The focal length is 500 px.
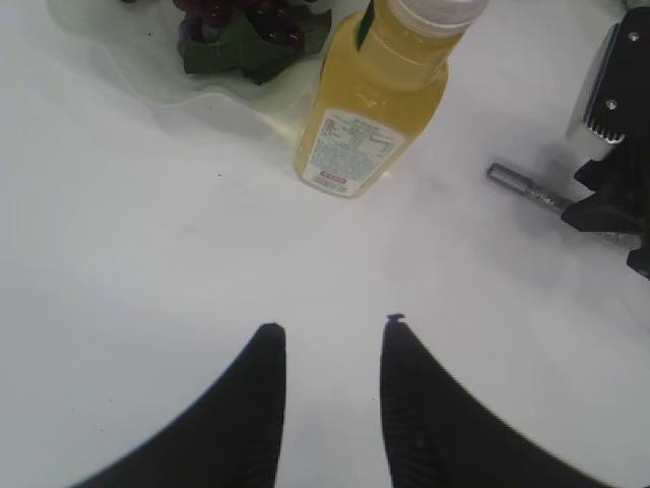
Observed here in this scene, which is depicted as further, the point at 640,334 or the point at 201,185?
the point at 640,334

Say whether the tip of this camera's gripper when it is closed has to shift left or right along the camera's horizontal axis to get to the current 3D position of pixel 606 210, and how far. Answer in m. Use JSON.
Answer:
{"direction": "right", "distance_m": 0.161}

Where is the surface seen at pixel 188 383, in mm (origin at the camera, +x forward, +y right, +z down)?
(317, -86, 98)

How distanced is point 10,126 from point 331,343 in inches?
9.96

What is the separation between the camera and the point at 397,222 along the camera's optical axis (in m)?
0.36

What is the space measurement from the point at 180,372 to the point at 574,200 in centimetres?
31.8

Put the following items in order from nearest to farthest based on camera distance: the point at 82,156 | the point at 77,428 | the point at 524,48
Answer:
the point at 77,428 → the point at 82,156 → the point at 524,48

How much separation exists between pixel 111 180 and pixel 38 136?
0.176 feet

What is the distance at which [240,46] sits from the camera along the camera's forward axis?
1.036 ft

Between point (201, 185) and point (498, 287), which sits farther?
point (498, 287)

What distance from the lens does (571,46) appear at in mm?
424

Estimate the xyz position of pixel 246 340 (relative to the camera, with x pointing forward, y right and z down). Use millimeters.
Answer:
(328, -52, 74)

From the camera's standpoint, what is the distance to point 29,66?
33.6 centimetres

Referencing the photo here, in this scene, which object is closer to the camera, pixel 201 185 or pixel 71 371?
pixel 71 371

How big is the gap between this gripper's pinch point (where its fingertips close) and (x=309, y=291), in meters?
0.22

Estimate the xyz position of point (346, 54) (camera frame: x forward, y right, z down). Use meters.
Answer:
(0.227, 0.010, -0.079)

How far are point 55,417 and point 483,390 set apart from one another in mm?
277

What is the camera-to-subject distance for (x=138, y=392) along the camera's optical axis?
0.31 m

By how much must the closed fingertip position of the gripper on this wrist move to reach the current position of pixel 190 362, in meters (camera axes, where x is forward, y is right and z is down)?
(0.199, -0.088, 0.054)

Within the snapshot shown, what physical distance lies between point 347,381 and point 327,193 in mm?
130

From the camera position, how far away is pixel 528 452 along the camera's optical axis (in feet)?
0.23

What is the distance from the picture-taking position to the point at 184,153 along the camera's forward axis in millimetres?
345

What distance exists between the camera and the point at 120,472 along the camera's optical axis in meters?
0.06

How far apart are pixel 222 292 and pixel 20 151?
0.16 metres

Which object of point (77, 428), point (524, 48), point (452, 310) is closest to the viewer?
point (77, 428)

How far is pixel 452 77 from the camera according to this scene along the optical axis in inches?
15.65

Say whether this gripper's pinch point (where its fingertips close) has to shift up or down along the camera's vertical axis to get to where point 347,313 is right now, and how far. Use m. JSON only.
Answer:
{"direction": "down", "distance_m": 0.027}
